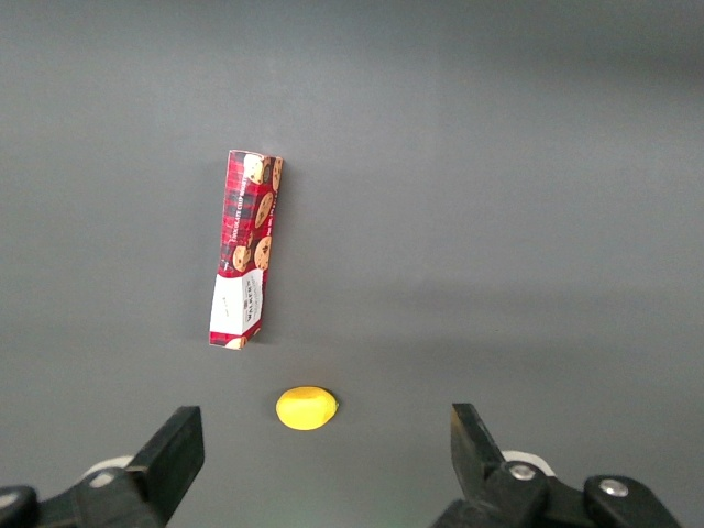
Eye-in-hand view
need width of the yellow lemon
approximately 2.2 in
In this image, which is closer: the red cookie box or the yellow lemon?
the red cookie box
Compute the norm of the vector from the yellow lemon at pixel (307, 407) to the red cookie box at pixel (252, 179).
approximately 12.0 in
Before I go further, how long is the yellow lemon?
approximately 3.2 in
